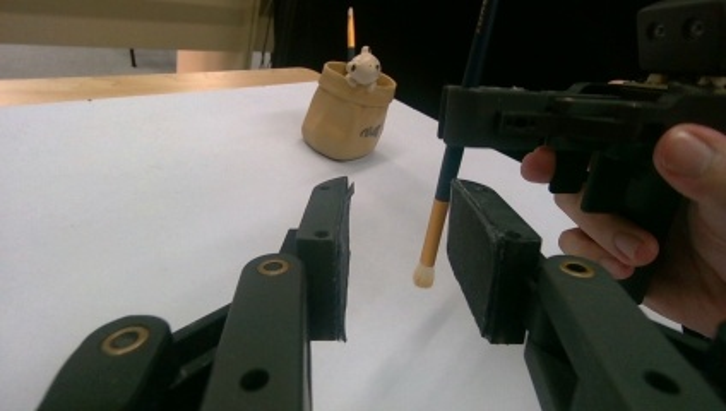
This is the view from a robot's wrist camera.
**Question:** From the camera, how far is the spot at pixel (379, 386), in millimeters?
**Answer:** approx. 185 mm

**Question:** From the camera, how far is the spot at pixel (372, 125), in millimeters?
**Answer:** approx. 362 mm

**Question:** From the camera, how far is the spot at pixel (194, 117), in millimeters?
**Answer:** approx. 357 mm

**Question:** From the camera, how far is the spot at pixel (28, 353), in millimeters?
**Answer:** approx. 151 mm

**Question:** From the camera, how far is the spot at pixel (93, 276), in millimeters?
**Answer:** approx. 188 mm

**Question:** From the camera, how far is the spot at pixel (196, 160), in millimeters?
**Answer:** approx. 300 mm

